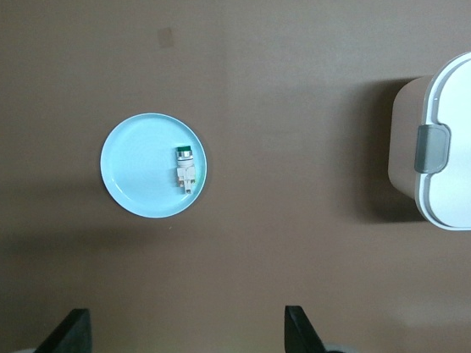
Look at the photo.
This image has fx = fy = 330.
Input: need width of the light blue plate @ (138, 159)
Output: 18.4 cm.
